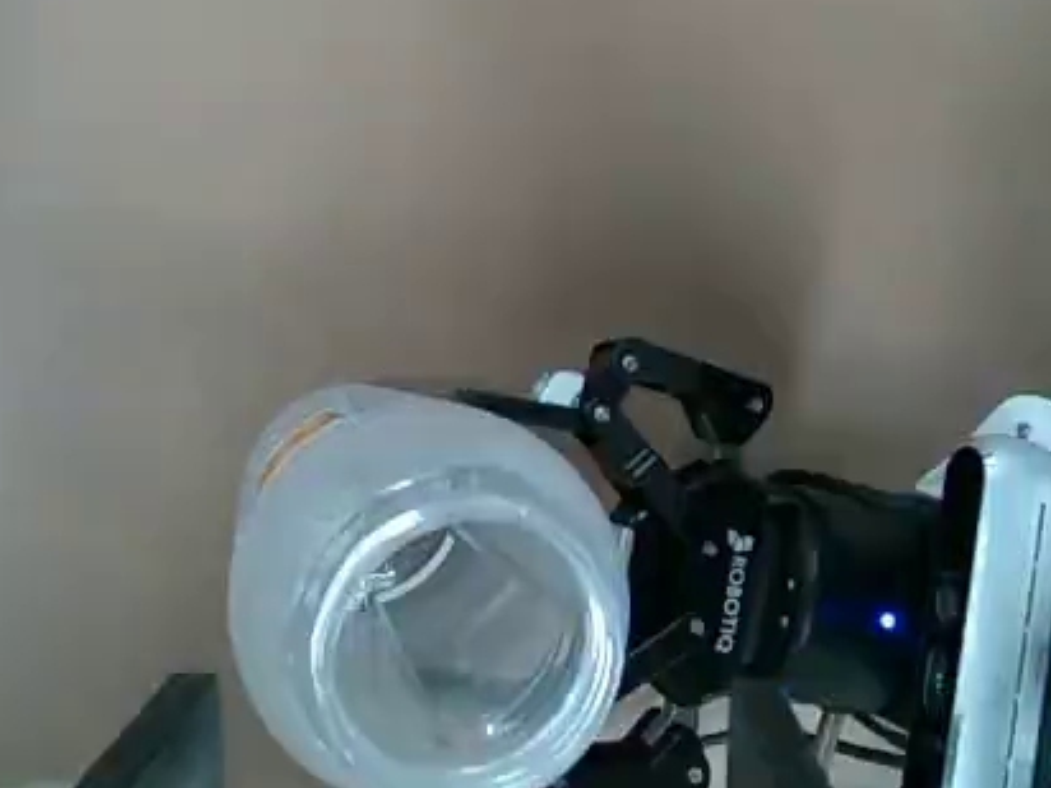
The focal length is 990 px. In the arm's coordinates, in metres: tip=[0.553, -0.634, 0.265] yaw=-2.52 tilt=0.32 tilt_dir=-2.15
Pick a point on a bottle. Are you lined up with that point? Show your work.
Bottle: at (429, 598)
Where the gripper would land: (393, 580)
Error right in the image ≈ 0.010 m
Error up in the image ≈ -0.006 m
Image right, in the arm's axes = (cos(yaw), sin(yaw)) = (cos(-2.52), sin(-2.52)) = (-0.813, -0.582)
Image up, in the arm's axes = (-sin(yaw), cos(yaw)) = (0.582, -0.813)
Move = error right × image right + error up × image up = 0.010 × (-0.813, -0.582) + (-0.006) × (0.582, -0.813) = (-0.012, -0.001) m
Goal = tip + move = (0.553, -0.634) + (-0.012, -0.001) = (0.541, -0.635) m
Length of the move = √((-0.012)² + (-0.001)²) = 0.012 m
Lined up (within 0.02 m)? 0.012 < 0.02, so yes
